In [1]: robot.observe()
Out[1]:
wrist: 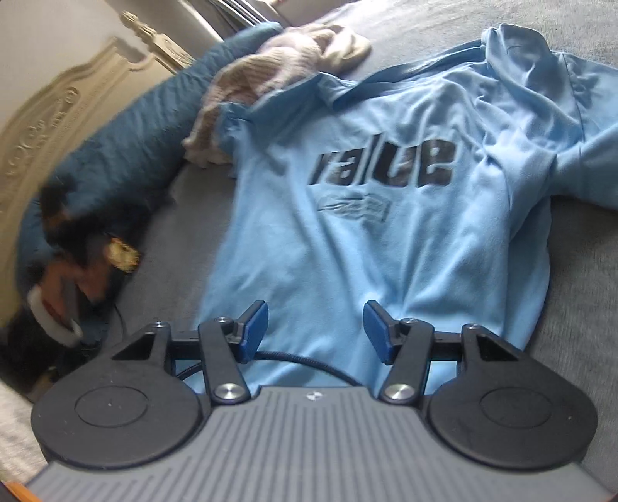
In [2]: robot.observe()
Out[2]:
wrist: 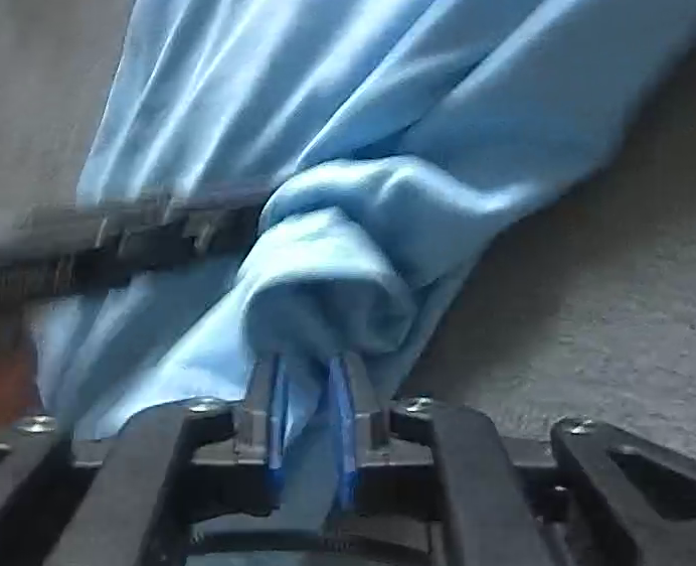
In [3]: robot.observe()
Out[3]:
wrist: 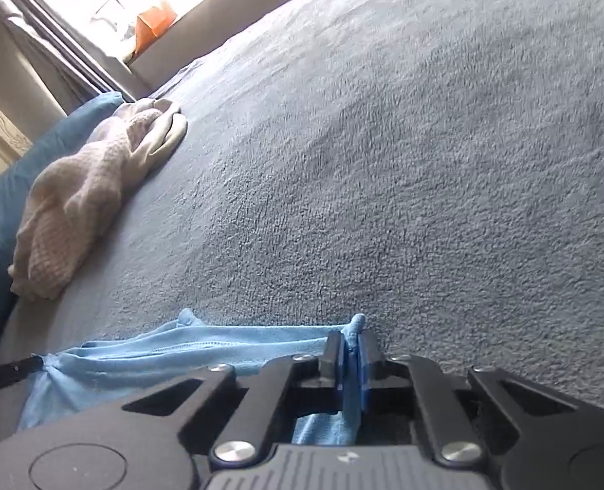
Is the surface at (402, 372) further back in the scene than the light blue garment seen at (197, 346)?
No.
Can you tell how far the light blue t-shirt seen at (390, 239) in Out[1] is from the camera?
0.205 meters.
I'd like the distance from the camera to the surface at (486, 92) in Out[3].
0.204 meters.
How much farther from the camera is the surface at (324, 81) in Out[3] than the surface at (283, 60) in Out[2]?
0.069 meters.
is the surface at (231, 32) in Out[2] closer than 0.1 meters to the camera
No.
